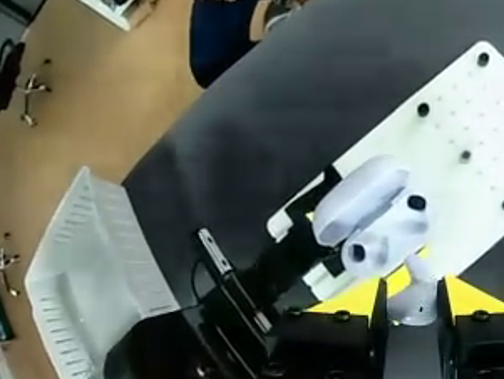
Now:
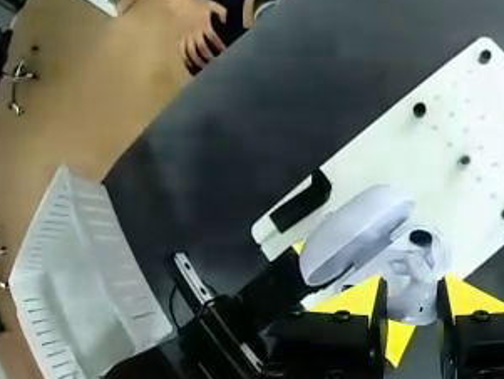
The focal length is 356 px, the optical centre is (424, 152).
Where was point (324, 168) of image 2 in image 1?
[335, 165]
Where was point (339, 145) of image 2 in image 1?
[349, 143]
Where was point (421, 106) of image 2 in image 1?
[424, 106]
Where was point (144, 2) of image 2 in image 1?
[156, 16]
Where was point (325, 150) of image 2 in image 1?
[336, 148]
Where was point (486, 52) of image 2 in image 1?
[484, 55]
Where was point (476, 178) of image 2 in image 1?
[477, 172]
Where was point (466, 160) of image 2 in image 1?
[467, 155]
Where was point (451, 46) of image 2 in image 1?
[451, 50]
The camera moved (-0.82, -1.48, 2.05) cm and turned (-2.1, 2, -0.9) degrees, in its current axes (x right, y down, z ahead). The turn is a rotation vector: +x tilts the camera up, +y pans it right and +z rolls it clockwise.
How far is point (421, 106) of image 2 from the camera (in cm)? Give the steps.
Match in image 1: (424, 106)
Lens distortion: small
Corrected for the turn = (424, 106) rotated by (2.1, -2, 0.9) degrees = (412, 93)
Parallax in y = 93 - 106 = -13 px
Pixels from centre = 93 - 152 = -59 px
Depth = (focal length · move down - pixels from centre · move ahead) / parallax = (356 · (-1.48) - (-59) · 2.05) / (-13) = (-526.88 - (-120.95)) / (-13) = -405.93 / (-13) = 31.2 cm
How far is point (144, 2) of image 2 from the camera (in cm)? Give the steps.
Match in image 1: (156, 16)
Lens distortion: too large to triangulate
Depth by eye ≈ 123.3 cm
